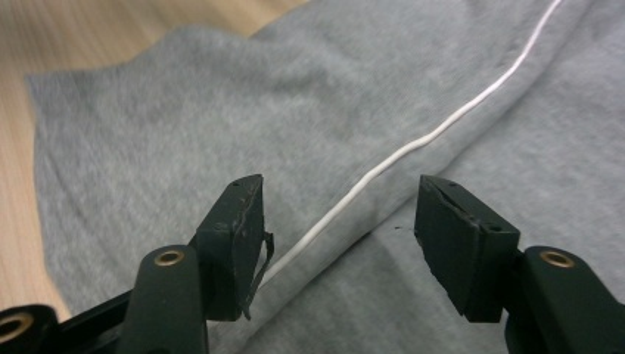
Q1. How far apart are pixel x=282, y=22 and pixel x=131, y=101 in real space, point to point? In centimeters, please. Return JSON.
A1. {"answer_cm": 8.8}

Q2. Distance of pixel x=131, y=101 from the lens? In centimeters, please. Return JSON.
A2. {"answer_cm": 15.9}

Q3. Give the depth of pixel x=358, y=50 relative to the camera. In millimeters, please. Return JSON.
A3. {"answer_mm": 161}

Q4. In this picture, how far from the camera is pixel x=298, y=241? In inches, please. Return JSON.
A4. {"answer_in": 4.8}

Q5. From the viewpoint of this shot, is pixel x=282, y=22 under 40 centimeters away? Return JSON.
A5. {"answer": true}

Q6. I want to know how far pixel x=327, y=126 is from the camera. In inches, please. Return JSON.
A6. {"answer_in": 5.8}

